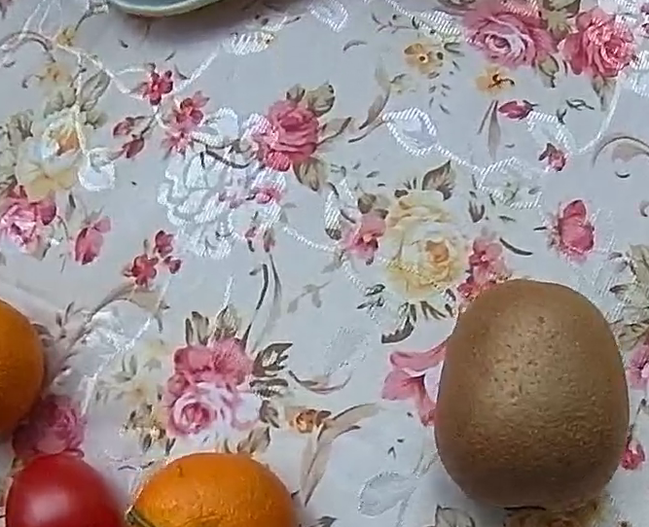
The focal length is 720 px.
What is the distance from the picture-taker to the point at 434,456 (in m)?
0.20

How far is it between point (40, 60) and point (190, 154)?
0.234ft

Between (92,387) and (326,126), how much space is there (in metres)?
0.11

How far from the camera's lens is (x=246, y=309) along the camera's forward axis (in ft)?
0.69

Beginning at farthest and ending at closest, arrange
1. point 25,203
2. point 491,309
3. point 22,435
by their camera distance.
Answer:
1. point 25,203
2. point 22,435
3. point 491,309

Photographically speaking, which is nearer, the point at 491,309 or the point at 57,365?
the point at 491,309

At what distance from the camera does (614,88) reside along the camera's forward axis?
8.72 inches

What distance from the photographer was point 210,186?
222mm

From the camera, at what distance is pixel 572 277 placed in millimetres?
208

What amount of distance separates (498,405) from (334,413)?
0.06 meters

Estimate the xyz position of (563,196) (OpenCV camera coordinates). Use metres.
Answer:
(0.073, -0.022, 0.214)

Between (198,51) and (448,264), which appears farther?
(198,51)

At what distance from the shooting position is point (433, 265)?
21.2 cm

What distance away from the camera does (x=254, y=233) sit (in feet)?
0.71

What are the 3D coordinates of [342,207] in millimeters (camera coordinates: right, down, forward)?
(5, -17, 217)

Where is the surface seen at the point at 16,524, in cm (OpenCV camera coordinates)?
(-8.4, 7.1, 17.7)

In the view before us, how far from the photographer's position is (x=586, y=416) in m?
0.16

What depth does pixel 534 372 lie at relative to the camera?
16.2 centimetres

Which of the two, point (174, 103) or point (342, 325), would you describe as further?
point (174, 103)

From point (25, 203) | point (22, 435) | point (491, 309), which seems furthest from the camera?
point (25, 203)

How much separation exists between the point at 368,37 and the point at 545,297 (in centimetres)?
10.8

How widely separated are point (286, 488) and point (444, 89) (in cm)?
13.1

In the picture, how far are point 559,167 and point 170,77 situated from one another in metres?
0.13
